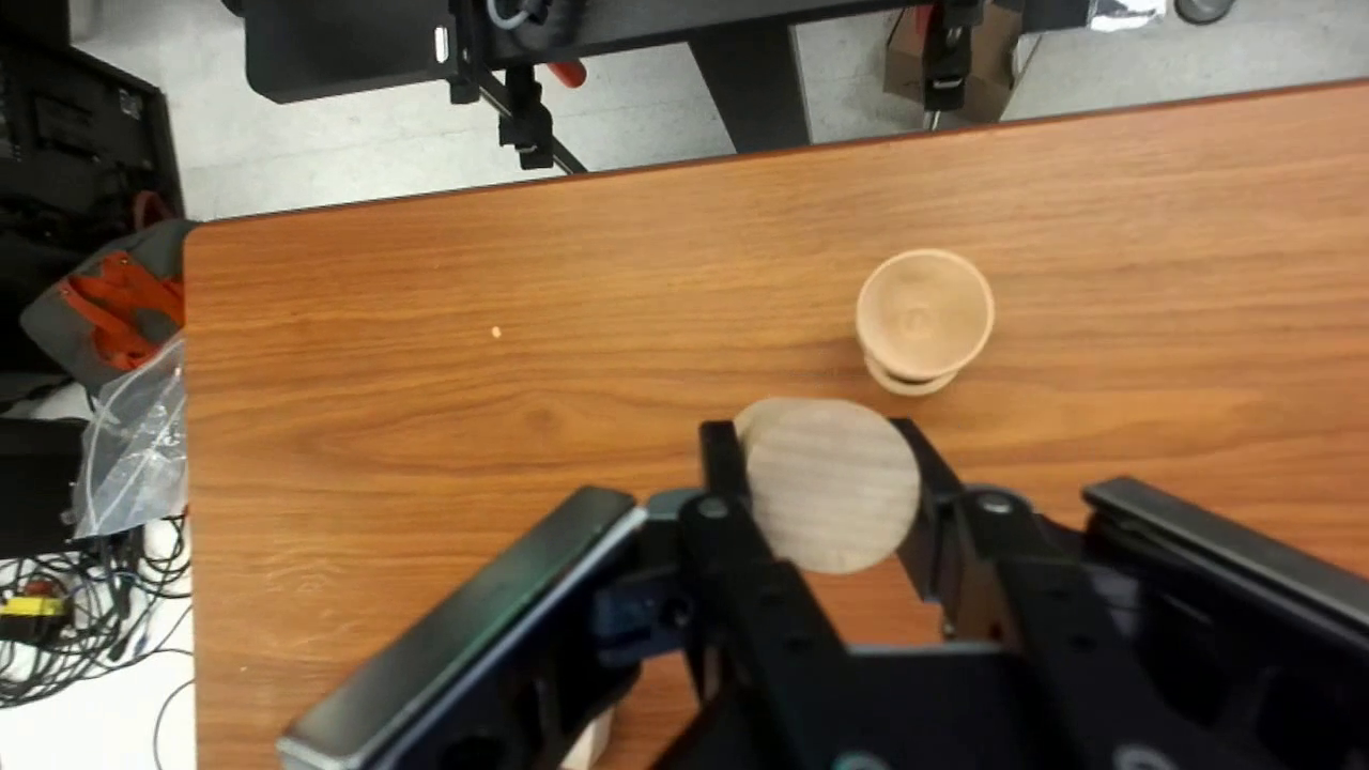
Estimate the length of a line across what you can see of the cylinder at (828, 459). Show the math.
True size ≈ 3.1 cm
Edges: (815, 398), (854, 572)
Size in the image = sqrt((854 - 815)^2 + (572 - 398)^2) = 178 px
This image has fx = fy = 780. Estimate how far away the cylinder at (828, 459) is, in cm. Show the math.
Depth = focal length * true size / size in the image = 780 * 3.1 / 178 = 13.6 cm
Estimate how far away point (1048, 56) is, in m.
1.043
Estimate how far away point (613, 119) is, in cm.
118.4
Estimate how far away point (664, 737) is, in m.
0.366
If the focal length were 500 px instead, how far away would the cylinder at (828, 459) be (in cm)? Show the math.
Depth = focal length * true size / size in the image = 500 * 3.1 / 178 = 8.7 cm
